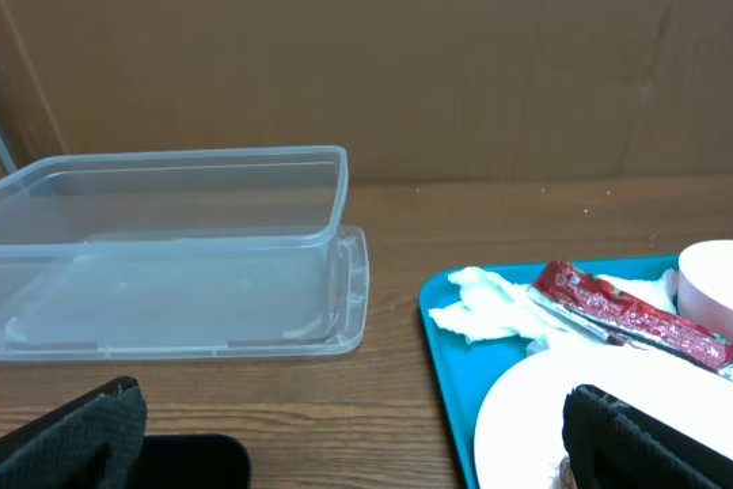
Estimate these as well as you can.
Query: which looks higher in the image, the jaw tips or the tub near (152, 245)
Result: the tub near (152, 245)
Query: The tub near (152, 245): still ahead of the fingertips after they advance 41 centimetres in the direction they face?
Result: no
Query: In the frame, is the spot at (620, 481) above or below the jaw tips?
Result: below
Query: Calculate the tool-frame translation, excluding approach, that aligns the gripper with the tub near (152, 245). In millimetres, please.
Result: left by 137 / down by 57
